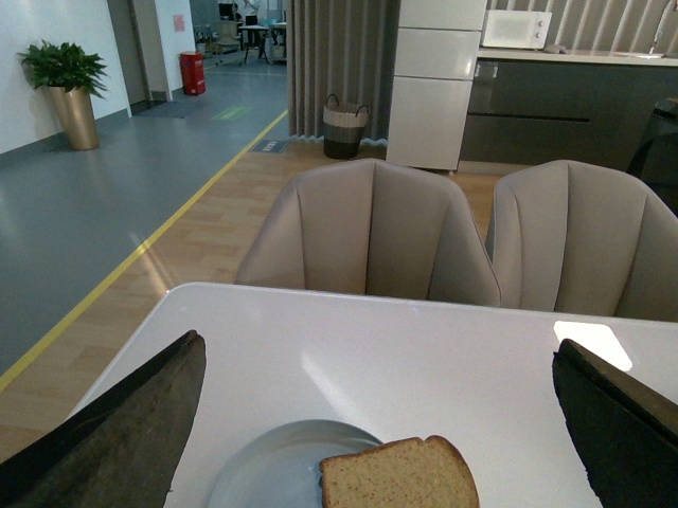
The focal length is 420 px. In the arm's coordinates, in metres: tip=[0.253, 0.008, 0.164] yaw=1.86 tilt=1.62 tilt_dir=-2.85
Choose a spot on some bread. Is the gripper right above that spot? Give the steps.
Bread: at (397, 476)
Spot straight below the gripper: below the picture
Error right in the picture ≈ 0.057 m
Error up in the picture ≈ 0.177 m
Picture right, in the arm's axes = (cos(yaw), sin(yaw)) = (cos(1.86), sin(1.86)) = (-0.285, 0.958)
Picture up, in the arm's axes = (-sin(yaw), cos(yaw)) = (-0.958, -0.285)
Move = error right × picture right + error up × picture up = 0.057 × (-0.285, 0.958) + 0.177 × (-0.958, -0.285) = (-0.186, 0.004) m
Target = tip + move = (0.253, 0.008) + (-0.186, 0.004) = (0.067, 0.012) m
Length of the move = √((-0.186)² + 0.004²) = 0.186 m
Lined up (within 0.02 m)? 0.186 ≥ 0.02, so no
